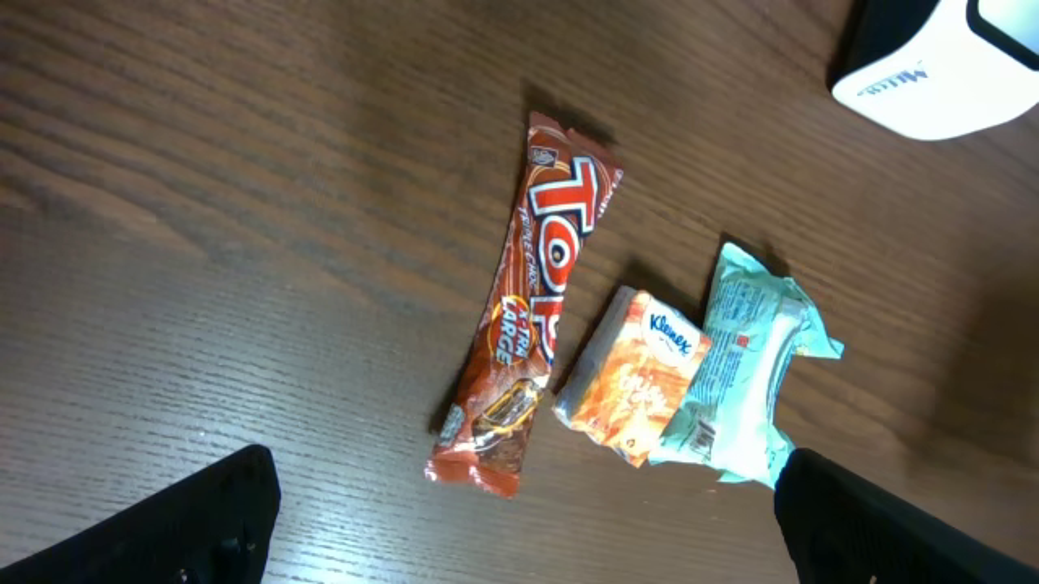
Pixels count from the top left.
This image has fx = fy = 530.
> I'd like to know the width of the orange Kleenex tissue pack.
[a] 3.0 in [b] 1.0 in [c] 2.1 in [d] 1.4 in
[c]
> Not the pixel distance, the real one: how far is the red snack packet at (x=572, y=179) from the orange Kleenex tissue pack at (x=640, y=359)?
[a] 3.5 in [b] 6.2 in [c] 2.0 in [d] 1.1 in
[a]
